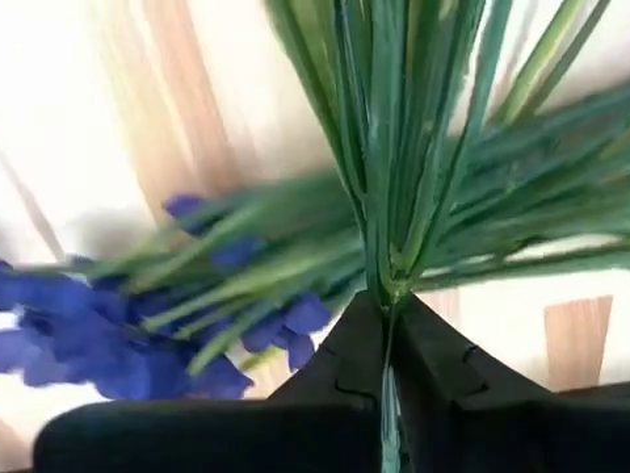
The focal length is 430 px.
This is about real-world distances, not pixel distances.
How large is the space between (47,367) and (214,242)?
0.07 metres

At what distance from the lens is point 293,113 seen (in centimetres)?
13.9

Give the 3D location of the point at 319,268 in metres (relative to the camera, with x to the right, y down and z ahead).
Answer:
(0.002, 0.011, 0.144)

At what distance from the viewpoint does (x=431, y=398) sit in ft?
0.21

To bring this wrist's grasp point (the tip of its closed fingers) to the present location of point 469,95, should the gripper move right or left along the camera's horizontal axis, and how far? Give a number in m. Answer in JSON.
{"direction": "right", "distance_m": 0.029}

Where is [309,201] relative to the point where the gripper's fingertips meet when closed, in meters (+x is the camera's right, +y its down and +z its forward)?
(-0.020, -0.031, 0.037)

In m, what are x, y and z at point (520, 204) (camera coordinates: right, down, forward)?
(0.065, -0.010, 0.129)

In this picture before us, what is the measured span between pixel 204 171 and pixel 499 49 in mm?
103

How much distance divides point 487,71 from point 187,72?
0.304 ft

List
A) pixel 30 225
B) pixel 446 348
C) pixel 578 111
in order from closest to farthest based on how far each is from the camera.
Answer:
1. pixel 446 348
2. pixel 578 111
3. pixel 30 225

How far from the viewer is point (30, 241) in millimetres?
166

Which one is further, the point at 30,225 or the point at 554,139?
the point at 30,225

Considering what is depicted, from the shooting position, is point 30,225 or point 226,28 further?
point 30,225

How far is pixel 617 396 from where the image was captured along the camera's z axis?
0.651ft

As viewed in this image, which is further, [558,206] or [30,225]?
[30,225]

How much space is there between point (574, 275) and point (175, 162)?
0.16 meters

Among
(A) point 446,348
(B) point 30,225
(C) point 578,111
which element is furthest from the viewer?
(B) point 30,225

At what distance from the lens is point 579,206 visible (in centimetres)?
12.5

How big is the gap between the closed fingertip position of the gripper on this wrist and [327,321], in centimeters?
4.5

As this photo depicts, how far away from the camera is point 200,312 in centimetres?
15.0

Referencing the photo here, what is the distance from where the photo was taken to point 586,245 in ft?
0.46

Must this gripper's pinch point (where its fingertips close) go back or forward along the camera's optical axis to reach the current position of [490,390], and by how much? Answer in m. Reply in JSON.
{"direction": "back", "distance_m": 0.051}

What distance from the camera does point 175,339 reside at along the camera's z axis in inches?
5.98

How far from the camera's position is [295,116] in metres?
0.14

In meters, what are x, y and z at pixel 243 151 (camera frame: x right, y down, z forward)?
(-0.024, -0.029, 0.146)

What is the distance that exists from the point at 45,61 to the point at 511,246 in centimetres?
15.7

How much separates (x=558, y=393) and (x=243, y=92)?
199 millimetres
